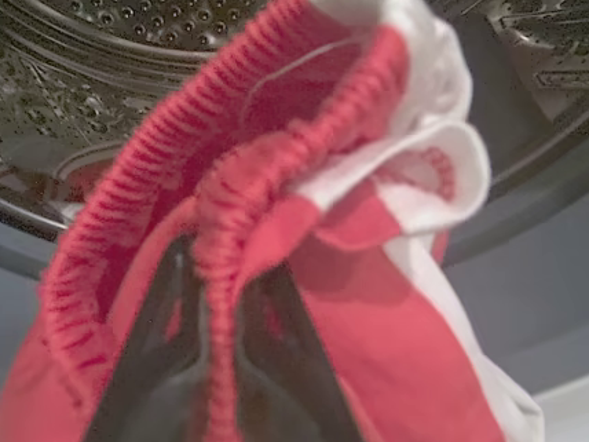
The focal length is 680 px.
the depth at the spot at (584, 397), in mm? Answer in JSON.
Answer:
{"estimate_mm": 258}
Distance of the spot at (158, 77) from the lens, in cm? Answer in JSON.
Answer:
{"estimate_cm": 53.9}
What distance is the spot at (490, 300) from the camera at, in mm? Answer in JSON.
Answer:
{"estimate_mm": 248}
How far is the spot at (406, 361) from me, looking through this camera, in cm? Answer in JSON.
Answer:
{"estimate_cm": 12.1}
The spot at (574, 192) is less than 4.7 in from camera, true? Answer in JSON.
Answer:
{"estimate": false}
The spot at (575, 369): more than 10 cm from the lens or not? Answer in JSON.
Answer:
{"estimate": true}
